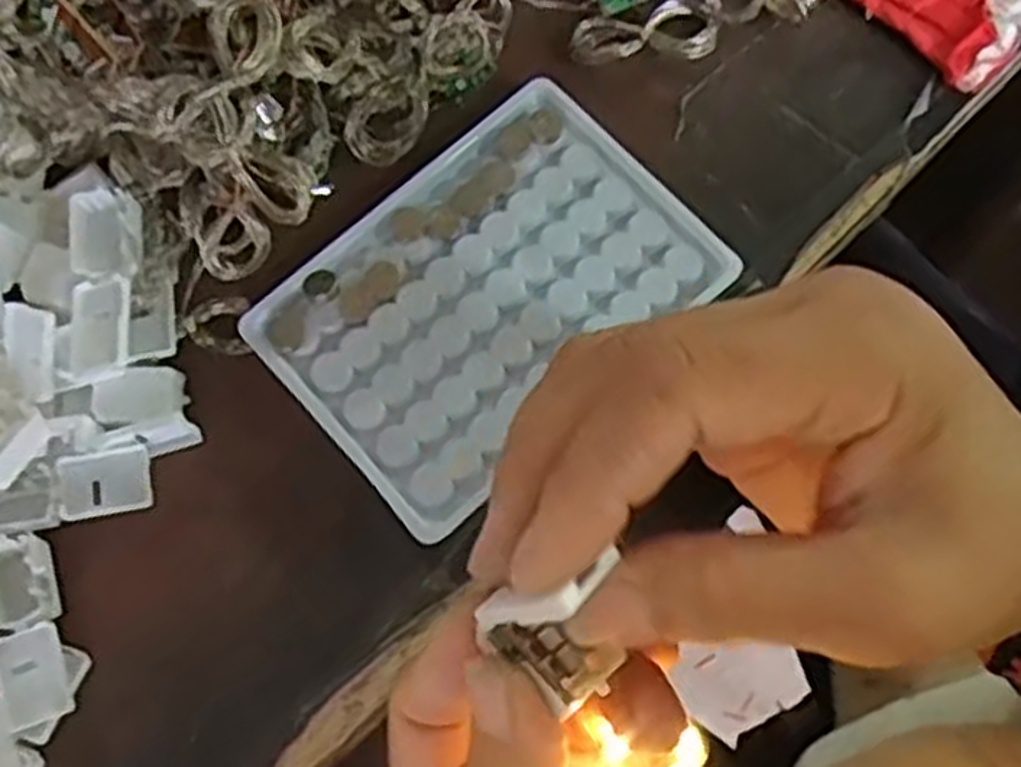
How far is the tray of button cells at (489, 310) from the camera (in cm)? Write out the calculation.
Edges: (330, 437), (639, 163)
Real size ≈ 13.1 cm
Size in pixels = √((639 − 330)² + (437 − 163)²) = 413 px
Focal length ≈ 1050 px
Distance from the camera = focal length × real size / size in pixels = 1050 × 13.1 / 413 = 33.3 cm
